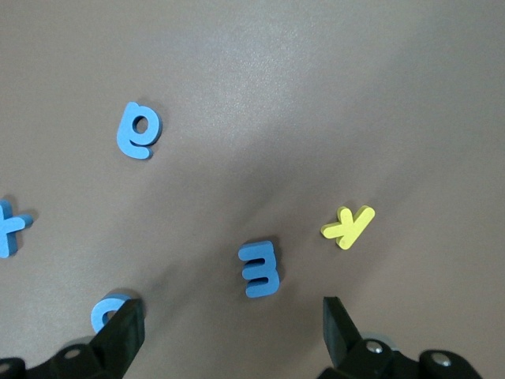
From this photo, how wide is the small blue letter at (132, 142) (meters)? Digits only. 0.025
What's the depth to the small blue letter at (132, 142) (meters)? Digits only. 0.192
